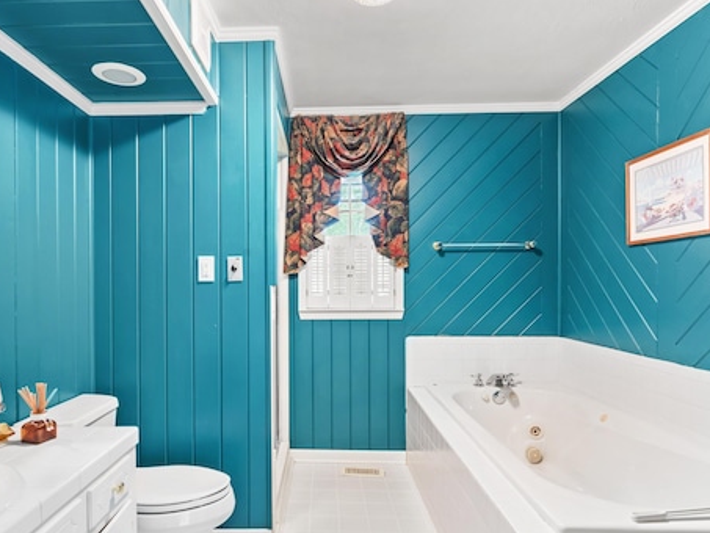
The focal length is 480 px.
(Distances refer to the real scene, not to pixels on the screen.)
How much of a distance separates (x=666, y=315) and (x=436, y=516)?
1.42m

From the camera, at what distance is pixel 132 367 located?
2.13 metres

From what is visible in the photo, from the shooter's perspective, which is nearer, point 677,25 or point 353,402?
point 677,25

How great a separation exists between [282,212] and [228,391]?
136 centimetres

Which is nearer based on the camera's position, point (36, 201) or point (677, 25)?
point (36, 201)

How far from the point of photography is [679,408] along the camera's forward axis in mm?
2207

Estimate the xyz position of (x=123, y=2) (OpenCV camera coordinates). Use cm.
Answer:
(-68, -77, 136)

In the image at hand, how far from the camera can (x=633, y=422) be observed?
2.37 metres

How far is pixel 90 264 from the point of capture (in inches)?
83.0

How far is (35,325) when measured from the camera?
171 centimetres

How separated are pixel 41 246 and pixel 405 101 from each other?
2302 millimetres

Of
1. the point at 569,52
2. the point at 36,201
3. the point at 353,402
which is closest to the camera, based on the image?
the point at 36,201

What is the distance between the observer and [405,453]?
3233 millimetres

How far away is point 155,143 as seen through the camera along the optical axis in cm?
215

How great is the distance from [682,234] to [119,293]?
254 centimetres

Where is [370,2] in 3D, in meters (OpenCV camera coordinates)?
(0.05, -0.99, 1.84)

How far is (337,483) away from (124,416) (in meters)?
1.37

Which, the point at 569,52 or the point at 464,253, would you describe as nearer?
the point at 569,52

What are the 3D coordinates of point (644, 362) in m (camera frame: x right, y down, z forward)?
(1.38, 0.47, 2.43)

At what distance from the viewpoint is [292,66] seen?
8.50 ft

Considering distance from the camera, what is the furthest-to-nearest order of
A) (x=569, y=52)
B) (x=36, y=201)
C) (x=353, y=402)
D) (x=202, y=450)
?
(x=353, y=402), (x=569, y=52), (x=202, y=450), (x=36, y=201)

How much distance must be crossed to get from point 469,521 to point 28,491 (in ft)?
4.87

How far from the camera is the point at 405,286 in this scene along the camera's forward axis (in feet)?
10.7
